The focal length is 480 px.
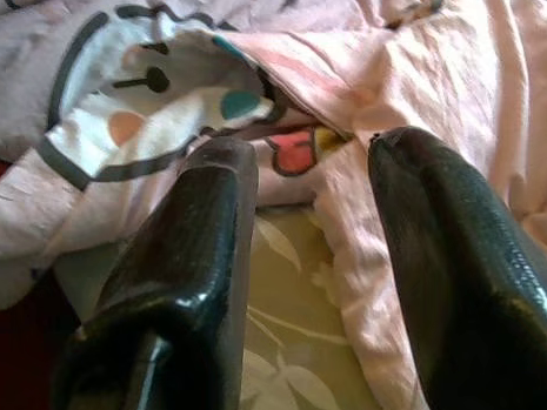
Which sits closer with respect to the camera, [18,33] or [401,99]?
[401,99]

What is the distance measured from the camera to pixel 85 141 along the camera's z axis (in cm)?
30.6

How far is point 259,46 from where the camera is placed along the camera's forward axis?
332 millimetres

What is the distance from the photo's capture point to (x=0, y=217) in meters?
0.278

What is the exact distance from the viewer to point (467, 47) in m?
0.327

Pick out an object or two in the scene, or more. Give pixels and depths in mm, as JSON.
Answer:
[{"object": "grey sheet", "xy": [284, 394], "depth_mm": 278}]

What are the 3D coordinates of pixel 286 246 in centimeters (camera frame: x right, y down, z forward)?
(0.8, 2.6, 31.0)

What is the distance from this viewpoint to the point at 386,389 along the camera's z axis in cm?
24.8

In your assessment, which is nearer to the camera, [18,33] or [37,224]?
[37,224]

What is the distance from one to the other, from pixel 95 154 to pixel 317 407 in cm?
20.2

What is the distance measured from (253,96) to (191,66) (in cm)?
5.4

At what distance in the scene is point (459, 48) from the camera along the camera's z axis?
0.325 metres

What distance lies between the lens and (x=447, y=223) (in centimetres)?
6.3

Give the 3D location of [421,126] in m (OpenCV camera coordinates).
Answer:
(0.091, -0.049, 0.283)

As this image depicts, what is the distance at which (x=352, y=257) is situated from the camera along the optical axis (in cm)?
27.0

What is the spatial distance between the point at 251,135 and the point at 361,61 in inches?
4.51

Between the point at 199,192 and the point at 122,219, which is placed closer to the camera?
the point at 199,192

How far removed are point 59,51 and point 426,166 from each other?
1.144ft
